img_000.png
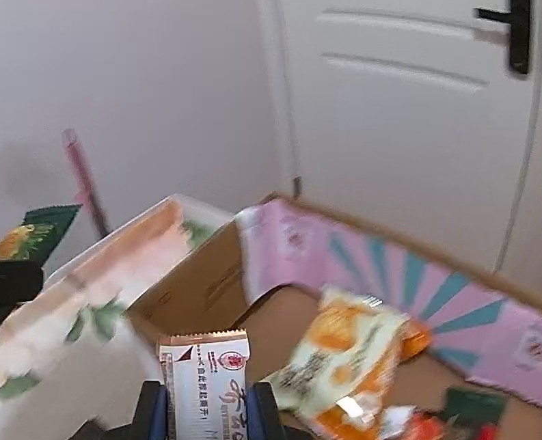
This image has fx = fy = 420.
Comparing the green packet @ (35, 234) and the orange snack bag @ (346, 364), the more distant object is the orange snack bag.
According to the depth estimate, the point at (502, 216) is 1.062 metres from the camera.
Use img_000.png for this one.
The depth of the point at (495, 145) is 0.983 metres.
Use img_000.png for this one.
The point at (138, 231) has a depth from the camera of 0.475 metres.
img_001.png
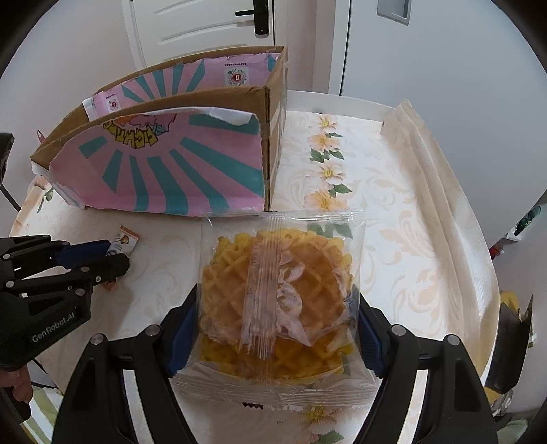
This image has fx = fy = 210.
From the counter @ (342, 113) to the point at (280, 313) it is 0.265 metres.
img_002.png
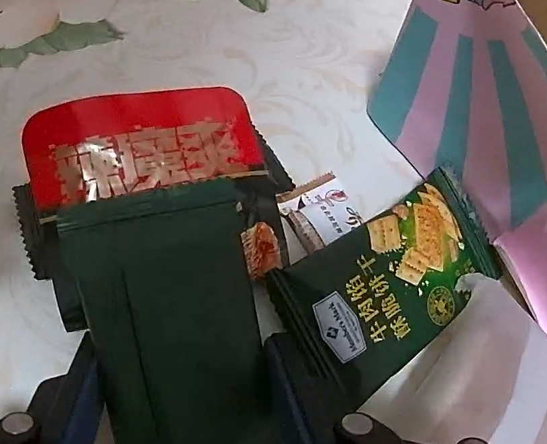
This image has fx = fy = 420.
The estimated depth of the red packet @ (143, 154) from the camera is 0.117 metres.
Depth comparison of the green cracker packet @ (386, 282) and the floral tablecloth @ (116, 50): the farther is the floral tablecloth.
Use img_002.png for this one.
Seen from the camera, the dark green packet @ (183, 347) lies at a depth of 0.104 metres.
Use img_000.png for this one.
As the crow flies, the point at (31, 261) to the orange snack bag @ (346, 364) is 0.215 metres.
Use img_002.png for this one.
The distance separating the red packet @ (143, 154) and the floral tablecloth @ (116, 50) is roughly 0.101 metres.
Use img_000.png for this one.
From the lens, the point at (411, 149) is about 1.161 metres away.
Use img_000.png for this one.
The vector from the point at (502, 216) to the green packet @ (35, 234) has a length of 1.174 metres.
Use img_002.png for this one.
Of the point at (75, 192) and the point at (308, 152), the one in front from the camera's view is the point at (75, 192).
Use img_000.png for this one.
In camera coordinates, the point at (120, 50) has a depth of 0.878 metres.
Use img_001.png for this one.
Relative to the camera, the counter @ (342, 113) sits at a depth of 0.241 metres.
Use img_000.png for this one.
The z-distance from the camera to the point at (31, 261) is 0.152 metres.
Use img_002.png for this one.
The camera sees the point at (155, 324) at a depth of 0.103 metres.
